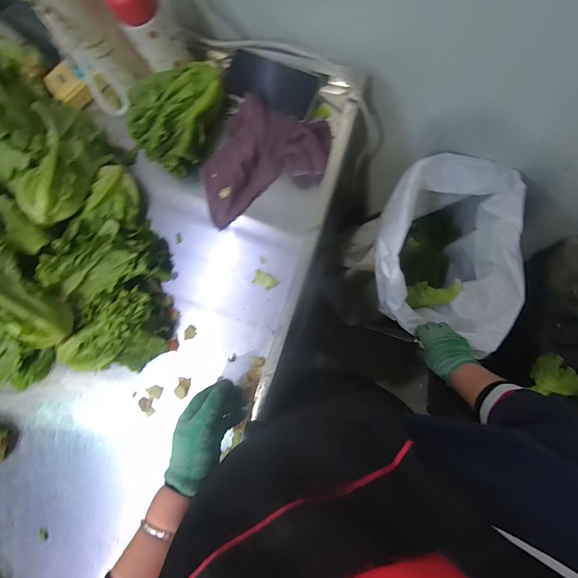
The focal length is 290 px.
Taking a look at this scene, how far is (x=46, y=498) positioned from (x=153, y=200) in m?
1.08

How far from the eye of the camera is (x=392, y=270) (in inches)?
22.76

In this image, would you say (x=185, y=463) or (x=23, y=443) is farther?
(x=23, y=443)

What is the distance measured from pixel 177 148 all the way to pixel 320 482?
48.4 centimetres

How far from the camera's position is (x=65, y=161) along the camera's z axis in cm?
42.5

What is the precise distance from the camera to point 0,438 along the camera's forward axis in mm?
476

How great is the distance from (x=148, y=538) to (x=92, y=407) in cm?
26.9

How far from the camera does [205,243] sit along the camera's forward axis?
4.698ft

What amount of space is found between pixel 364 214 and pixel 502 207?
42.2cm

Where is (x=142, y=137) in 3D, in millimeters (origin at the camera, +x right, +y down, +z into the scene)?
(-226, -234, 441)

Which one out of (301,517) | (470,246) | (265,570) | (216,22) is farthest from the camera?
(470,246)

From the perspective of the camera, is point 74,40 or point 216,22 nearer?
point 74,40

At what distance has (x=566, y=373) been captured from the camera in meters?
0.59

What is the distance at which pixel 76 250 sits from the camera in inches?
15.81

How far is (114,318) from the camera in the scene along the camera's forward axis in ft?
1.41

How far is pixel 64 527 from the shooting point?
0.47 metres

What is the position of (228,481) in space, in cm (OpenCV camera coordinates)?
(-6.1, 19.4, 28.8)

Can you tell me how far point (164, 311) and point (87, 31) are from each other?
40.7cm

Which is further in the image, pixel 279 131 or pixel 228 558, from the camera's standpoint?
pixel 279 131

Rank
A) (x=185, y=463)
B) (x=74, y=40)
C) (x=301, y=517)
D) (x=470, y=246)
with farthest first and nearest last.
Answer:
(x=470, y=246) > (x=74, y=40) > (x=185, y=463) > (x=301, y=517)

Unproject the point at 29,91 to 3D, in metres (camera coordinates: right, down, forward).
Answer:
(-0.471, -0.358, 0.517)

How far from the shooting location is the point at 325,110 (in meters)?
0.47

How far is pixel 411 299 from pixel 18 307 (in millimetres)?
720
